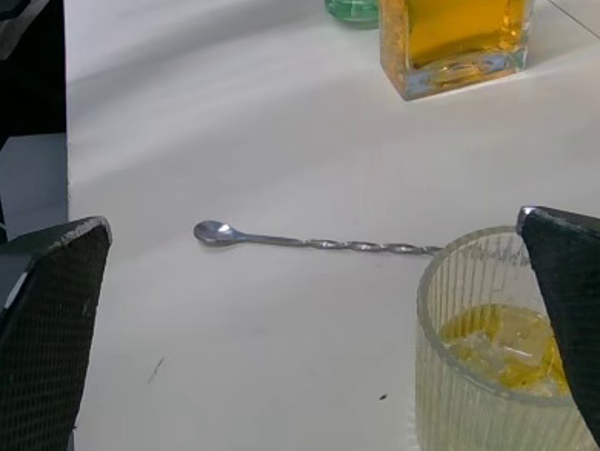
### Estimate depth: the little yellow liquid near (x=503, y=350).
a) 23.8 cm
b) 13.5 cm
a)

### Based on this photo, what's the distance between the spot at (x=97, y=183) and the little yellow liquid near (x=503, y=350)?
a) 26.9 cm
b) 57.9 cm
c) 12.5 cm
a)

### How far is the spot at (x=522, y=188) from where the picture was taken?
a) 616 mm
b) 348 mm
b)

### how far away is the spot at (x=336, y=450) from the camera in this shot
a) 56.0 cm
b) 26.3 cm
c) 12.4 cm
b)

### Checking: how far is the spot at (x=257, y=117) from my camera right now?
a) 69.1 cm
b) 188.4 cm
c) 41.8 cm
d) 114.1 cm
c)

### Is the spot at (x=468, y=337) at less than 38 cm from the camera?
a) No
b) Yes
b)

